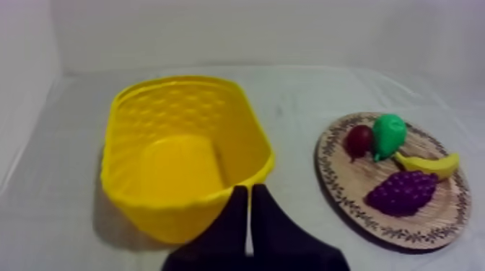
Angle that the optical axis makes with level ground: 42°
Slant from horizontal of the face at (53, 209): 0°
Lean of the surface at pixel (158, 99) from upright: 10°
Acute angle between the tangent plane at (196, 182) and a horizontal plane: 0°
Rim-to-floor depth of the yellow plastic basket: 11 cm
